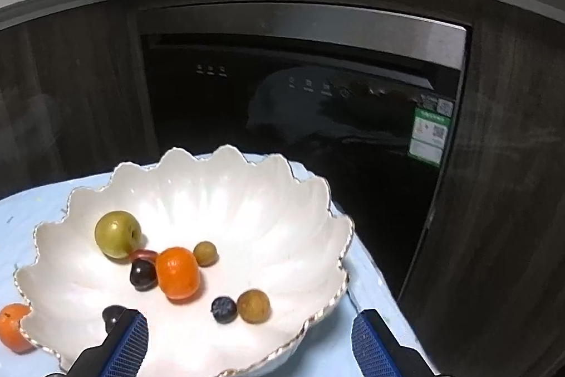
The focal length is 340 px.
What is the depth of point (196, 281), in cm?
28.0
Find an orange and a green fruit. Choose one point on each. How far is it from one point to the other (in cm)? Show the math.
Orange: pixel (175, 264), depth ~ 27.4 cm
Green fruit: pixel (116, 233), depth ~ 31.4 cm
Gap in the image plane ~ 7.1 cm
Depth gap = 31.4 - 27.4 = 4.0 cm
Total distance = sqrt(gap in the image plane**2 + depth gap**2) = sqrt(7.1**2 + 4.0**2) = 8.1 cm
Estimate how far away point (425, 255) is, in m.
0.452
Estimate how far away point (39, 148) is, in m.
0.577
